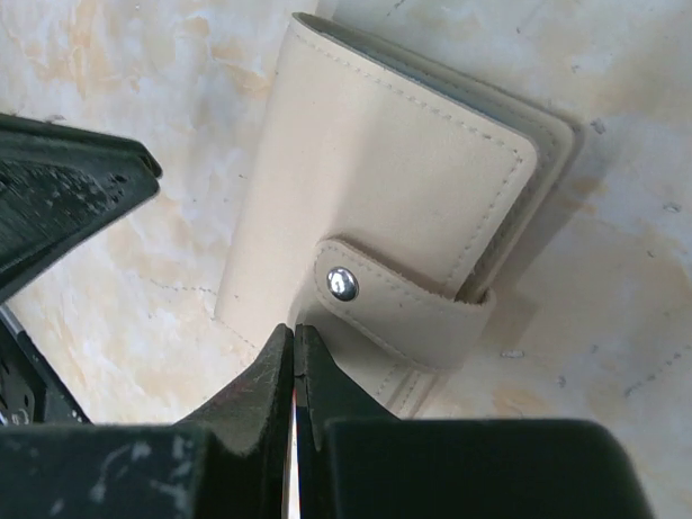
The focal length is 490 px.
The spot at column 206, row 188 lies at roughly one hundred eighty-four millimetres from the camera.
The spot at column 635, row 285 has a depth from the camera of one hundred ten millimetres.
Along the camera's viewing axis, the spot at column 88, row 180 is one hundred eighteen millimetres out.
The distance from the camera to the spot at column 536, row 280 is one hundred twenty-two millimetres.
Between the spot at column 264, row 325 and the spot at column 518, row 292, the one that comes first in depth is the spot at column 518, row 292.
